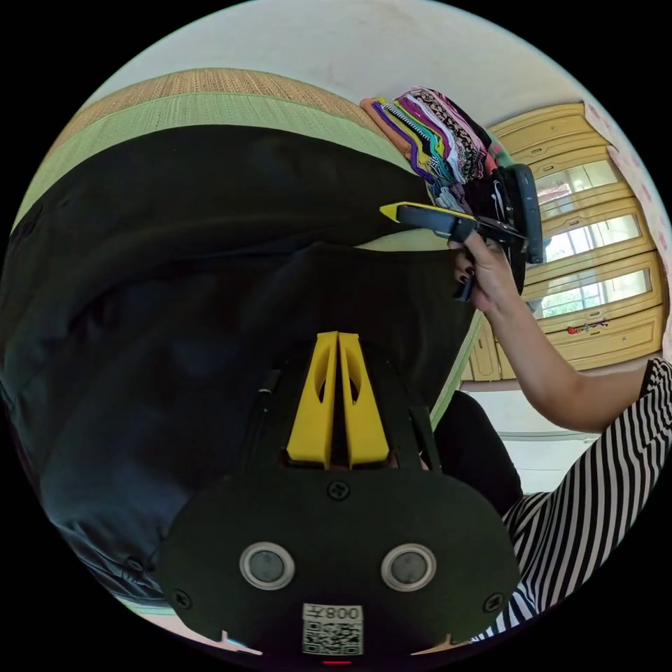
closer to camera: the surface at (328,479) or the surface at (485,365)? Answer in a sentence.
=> That's the surface at (328,479).
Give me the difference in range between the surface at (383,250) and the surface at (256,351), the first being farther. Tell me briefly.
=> Looks like 149mm.
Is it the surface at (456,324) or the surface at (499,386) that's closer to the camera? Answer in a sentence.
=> The surface at (456,324) is nearer the lens.
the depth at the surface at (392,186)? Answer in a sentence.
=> I'd say 394mm.
